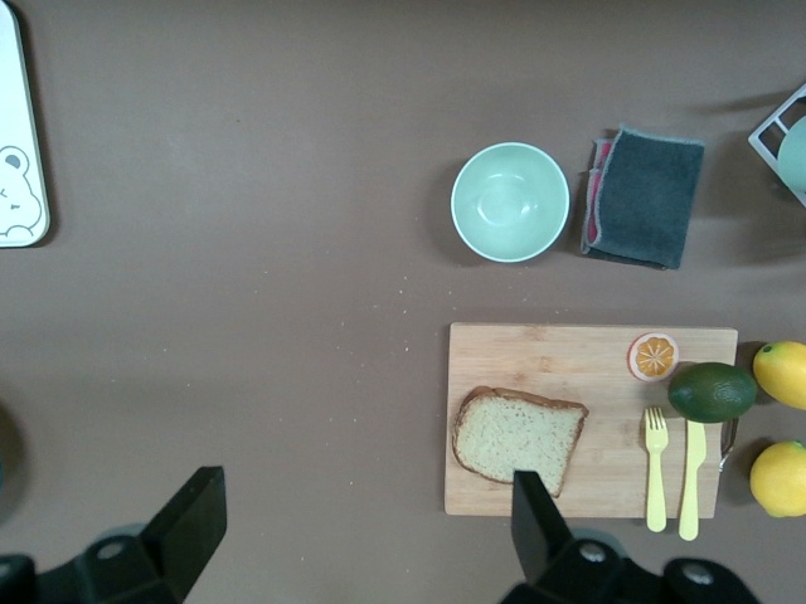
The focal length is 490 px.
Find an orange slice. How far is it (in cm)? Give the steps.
Pixel: (652, 357)
Opposite edges: (629, 357), (678, 357)
Apparent size = 678 − 629 = 49 px
Actual size ≈ 5.5 cm
Distance from the camera = focal length × actual size / apparent size = 490 × 5.5 / 49 = 55.0 cm
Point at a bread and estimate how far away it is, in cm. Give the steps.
Pixel: (508, 430)
Opposite edges: (456, 421), (572, 451)
Apparent size = √((572 − 456)² + (451 − 421)²) = 120 px
Actual size ≈ 13.7 cm
Distance from the camera = focal length × actual size / apparent size = 490 × 13.7 / 120 = 55.9 cm
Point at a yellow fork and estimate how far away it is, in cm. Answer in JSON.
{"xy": [656, 430], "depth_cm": 55.9}
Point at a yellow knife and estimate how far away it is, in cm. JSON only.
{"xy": [695, 430], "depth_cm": 56.6}
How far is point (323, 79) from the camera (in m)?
0.53
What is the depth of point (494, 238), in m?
0.53
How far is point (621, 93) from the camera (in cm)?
52.4
